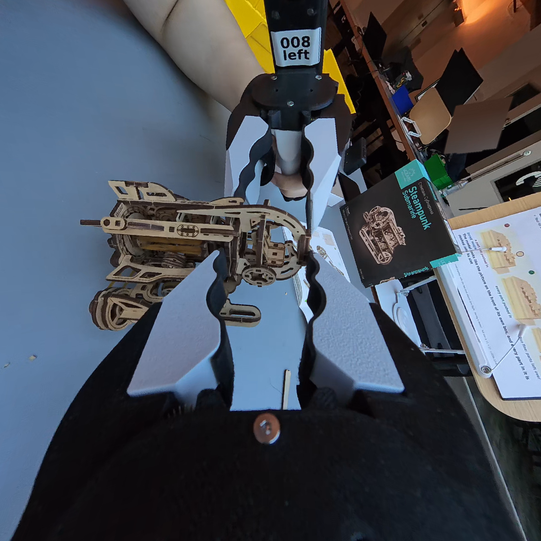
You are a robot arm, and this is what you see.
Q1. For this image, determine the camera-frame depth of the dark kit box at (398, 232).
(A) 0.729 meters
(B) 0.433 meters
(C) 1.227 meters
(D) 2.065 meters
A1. B

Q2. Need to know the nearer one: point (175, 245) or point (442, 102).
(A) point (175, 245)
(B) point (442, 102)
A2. A

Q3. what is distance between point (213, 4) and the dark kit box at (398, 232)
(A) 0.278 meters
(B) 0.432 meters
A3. B

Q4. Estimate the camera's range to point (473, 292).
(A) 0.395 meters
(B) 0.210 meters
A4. A

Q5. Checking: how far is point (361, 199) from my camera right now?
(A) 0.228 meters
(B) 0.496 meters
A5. B

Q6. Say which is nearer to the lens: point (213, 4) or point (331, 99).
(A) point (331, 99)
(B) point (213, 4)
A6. A

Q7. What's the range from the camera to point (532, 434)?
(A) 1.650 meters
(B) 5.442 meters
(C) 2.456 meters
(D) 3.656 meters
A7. D

